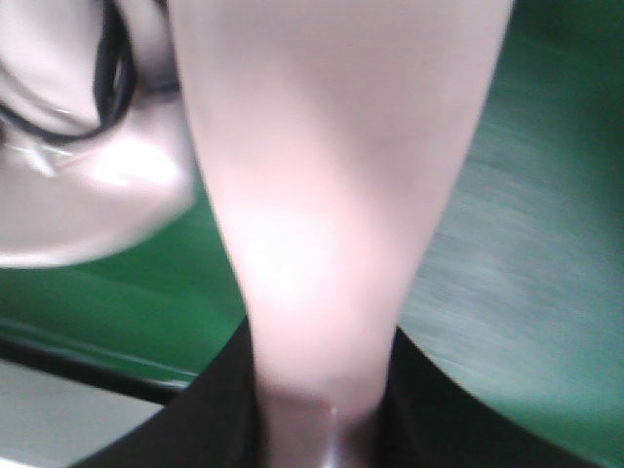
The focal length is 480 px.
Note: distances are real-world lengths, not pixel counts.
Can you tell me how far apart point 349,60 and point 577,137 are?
0.094m

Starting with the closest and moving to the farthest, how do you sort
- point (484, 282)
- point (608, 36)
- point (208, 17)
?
1. point (208, 17)
2. point (608, 36)
3. point (484, 282)

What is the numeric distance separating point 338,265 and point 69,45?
0.142m

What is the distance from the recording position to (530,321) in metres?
0.166

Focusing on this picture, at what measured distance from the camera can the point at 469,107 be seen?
0.078 meters

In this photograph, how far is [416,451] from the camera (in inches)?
2.51

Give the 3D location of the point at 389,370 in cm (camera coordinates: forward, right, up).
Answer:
(8.7, 1.4, -2.8)

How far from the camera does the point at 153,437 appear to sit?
0.067 meters

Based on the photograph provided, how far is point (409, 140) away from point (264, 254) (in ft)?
0.096

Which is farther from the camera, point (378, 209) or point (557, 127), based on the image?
point (557, 127)

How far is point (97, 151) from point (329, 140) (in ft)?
0.473

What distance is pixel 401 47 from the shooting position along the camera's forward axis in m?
0.064

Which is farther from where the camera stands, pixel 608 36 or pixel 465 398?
pixel 608 36

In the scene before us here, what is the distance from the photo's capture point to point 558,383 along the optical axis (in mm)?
179

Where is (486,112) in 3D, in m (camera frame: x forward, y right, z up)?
(0.130, 0.046, 0.028)

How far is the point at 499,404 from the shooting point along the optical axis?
0.194 meters

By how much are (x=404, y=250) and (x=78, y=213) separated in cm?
14.2

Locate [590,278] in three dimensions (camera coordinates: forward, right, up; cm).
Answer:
(15.4, 8.8, -2.0)

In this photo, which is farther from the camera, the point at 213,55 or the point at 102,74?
the point at 102,74

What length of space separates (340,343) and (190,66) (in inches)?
1.98

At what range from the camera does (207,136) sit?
7.6 cm

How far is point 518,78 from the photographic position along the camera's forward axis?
0.125 meters

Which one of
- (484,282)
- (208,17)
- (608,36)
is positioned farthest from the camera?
(484,282)
